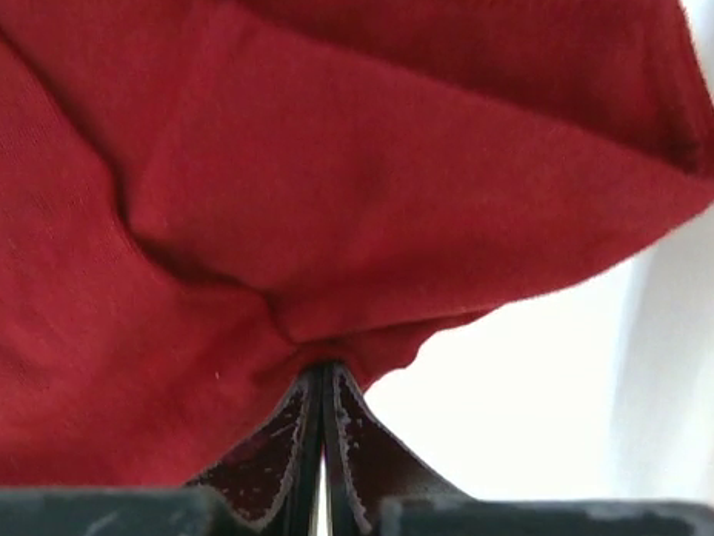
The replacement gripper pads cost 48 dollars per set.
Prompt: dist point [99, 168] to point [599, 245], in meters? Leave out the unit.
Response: 0.107

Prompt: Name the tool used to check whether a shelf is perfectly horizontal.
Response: A spirit level

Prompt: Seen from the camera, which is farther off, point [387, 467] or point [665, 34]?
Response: point [665, 34]

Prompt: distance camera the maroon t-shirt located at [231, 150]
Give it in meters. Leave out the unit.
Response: 0.122

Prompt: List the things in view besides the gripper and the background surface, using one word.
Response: Cloth

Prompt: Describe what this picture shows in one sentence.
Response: A dark two-fingered gripper is at the edge of a crumpled red piece of fabric lying on a bright white surface.

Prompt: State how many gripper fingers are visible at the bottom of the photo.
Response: Two fingers

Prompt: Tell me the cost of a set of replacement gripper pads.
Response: 48 dollars

